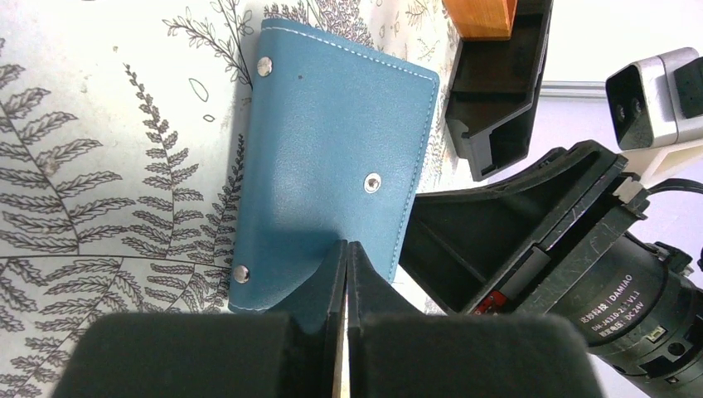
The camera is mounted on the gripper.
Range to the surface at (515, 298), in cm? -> 17 cm
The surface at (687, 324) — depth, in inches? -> 6 in
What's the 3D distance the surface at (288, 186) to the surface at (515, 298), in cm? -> 12 cm
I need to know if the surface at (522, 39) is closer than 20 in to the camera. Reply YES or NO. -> YES
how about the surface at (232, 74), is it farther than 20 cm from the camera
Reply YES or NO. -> NO
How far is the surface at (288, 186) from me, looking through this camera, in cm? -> 13 cm
